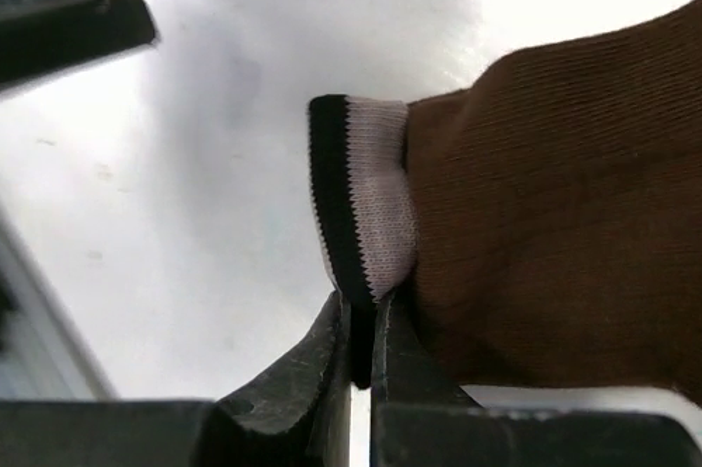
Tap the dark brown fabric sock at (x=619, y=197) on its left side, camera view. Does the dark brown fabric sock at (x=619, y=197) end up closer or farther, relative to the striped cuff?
Farther
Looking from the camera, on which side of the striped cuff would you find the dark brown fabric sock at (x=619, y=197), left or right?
Right
